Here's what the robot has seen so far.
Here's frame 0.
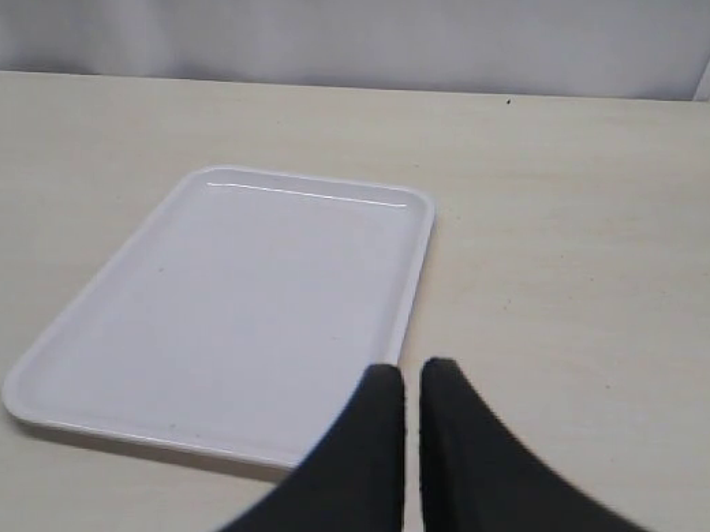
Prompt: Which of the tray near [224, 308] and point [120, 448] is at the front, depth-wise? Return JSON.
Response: {"answer": "point [120, 448]"}

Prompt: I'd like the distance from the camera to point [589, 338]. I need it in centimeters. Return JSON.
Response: {"answer_cm": 39.5}

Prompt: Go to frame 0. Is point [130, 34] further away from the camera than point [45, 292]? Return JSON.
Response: {"answer": true}

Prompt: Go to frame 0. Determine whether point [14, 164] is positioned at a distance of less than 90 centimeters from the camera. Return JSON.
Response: {"answer": true}

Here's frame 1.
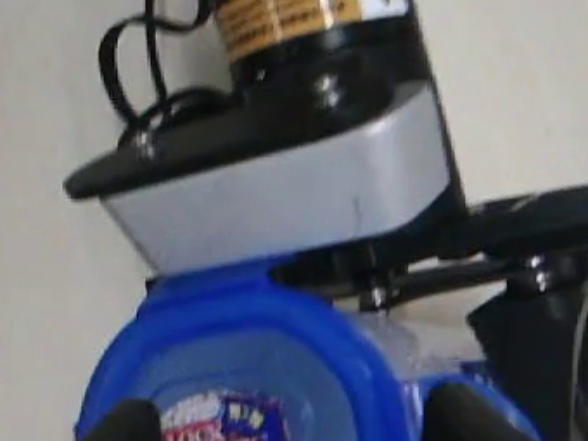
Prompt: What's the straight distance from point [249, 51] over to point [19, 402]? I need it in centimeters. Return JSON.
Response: {"answer_cm": 19.5}

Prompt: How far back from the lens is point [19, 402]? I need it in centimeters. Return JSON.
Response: {"answer_cm": 33.2}

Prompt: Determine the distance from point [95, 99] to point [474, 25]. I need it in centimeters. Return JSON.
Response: {"answer_cm": 16.6}

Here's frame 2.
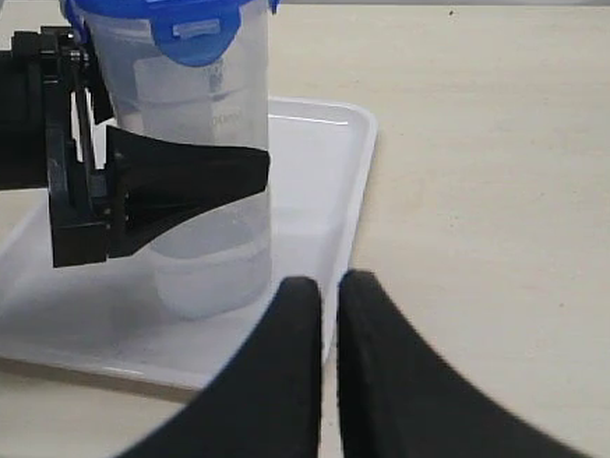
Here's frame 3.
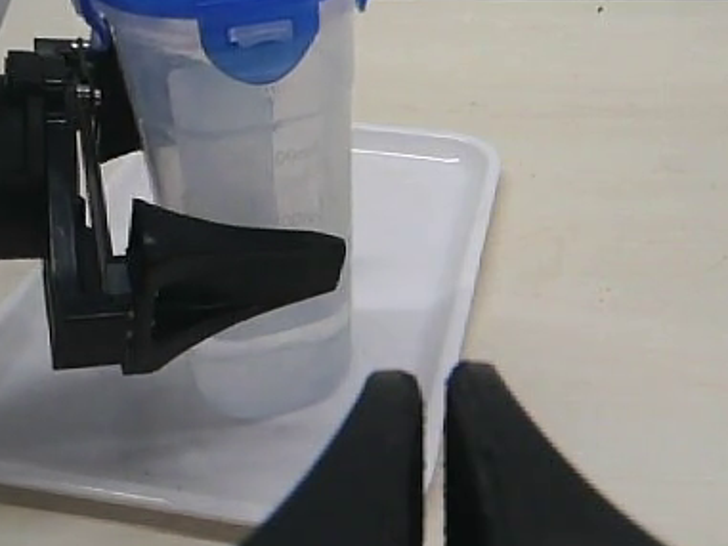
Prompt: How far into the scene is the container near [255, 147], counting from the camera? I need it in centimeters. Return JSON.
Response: {"answer_cm": 27.5}

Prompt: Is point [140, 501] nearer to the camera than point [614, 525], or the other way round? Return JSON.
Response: {"answer": "point [614, 525]"}

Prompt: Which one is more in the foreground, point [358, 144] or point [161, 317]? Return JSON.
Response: {"answer": "point [161, 317]"}

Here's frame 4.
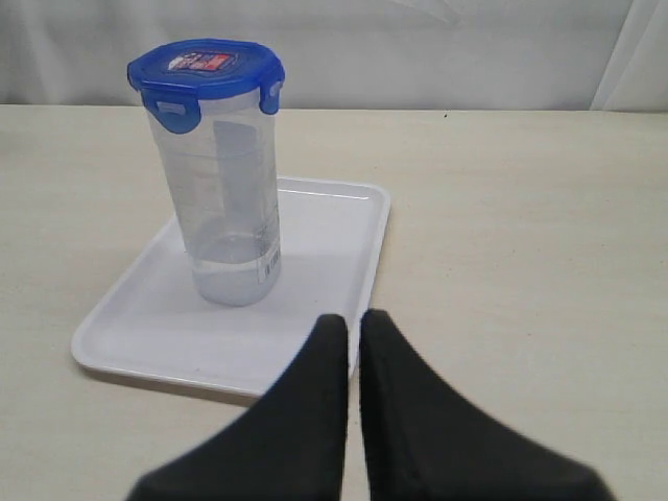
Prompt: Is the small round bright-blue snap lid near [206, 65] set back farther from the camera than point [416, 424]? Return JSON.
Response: {"answer": true}

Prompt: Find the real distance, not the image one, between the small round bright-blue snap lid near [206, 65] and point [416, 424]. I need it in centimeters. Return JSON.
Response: {"answer_cm": 27.0}

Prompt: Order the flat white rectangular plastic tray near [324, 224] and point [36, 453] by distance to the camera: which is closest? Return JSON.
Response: {"answer": "point [36, 453]"}

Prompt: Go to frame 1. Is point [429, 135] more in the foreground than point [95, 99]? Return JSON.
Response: {"answer": true}

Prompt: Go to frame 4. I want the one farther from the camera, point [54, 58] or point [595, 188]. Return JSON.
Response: {"answer": "point [54, 58]"}

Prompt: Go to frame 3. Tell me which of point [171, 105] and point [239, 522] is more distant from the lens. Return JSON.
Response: {"answer": "point [239, 522]"}

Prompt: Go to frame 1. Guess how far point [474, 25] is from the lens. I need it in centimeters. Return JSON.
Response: {"answer_cm": 37.6}

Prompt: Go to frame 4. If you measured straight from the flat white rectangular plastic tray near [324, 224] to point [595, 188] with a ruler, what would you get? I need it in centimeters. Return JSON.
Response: {"answer_cm": 28.7}

